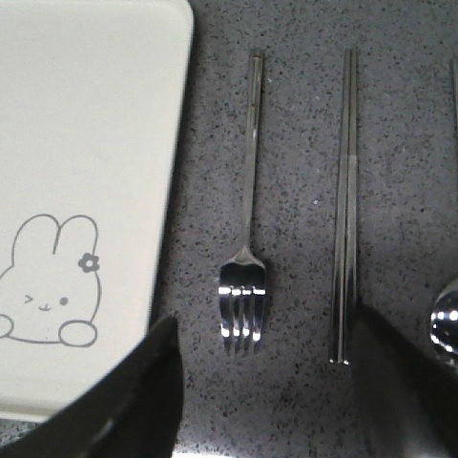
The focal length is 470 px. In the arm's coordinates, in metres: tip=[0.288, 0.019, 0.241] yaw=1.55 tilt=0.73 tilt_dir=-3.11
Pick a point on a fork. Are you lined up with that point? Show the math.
Fork: at (242, 272)
Spot straight below the gripper: (281, 373)
Gap right in the picture: about -0.018 m
Gap up in the picture: about 0.051 m
Picture right, in the arm's axes = (cos(yaw), sin(yaw)) = (cos(1.55), sin(1.55)) = (0.021, 1.000)
Picture up, in the arm's axes = (-sin(yaw), cos(yaw)) = (-1.000, 0.021)
Move = gap right * picture right + gap up * picture up = -0.018 * (0.021, 1.000) + 0.051 * (-1.000, 0.021) = (-0.051, -0.017) m
Target = tip + move = (0.288, 0.019) + (-0.051, -0.017) = (0.237, 0.002) m
Distance to move = sqrt((-0.051)^2 + (-0.017)^2) = 0.054 m
Lined up (within 0.02 m)? 0.054 >= 0.02, so no
